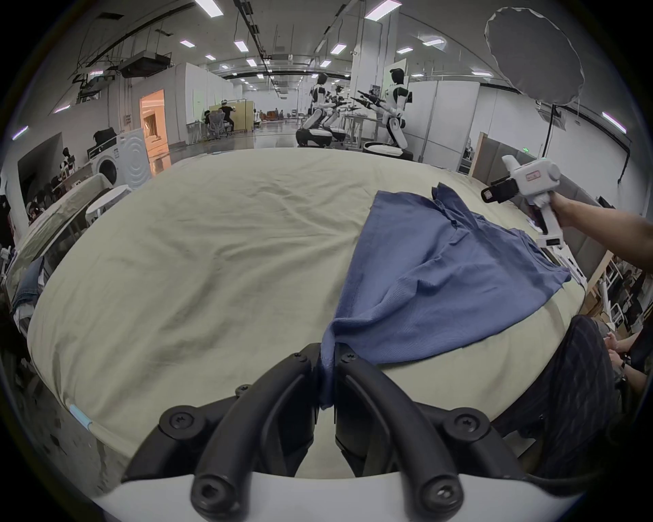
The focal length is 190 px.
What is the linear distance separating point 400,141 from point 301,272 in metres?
2.94

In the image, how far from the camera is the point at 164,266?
217mm

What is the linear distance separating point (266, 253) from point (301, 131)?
3.96 metres

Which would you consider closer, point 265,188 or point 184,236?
point 184,236

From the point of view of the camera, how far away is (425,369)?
5.55 inches

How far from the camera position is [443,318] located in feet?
0.57

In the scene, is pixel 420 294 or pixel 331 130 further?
pixel 331 130

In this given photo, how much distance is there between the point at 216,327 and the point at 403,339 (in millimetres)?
181

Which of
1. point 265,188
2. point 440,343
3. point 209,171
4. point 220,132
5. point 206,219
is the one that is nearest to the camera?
point 440,343

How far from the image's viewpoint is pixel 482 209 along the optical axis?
533 mm

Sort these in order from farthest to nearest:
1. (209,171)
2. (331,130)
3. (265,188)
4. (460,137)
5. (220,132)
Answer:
(220,132) > (331,130) > (460,137) > (209,171) > (265,188)

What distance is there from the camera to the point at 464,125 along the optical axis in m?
1.91

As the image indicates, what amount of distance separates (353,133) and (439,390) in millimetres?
5076

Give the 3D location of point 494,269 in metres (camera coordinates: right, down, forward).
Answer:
(0.268, 0.012, 0.233)

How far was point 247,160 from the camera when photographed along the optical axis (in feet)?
2.17

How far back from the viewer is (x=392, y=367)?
0.14m

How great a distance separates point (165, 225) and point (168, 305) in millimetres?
221

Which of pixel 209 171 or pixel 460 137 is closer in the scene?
pixel 209 171

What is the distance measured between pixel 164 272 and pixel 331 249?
0.799 feet

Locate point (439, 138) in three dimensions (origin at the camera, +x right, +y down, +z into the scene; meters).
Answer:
(1.948, -2.141, 2.516)

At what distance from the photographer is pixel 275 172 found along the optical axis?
1.759ft

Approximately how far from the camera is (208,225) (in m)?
0.30

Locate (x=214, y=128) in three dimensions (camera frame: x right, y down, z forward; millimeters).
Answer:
(-3715, -4416, 4678)
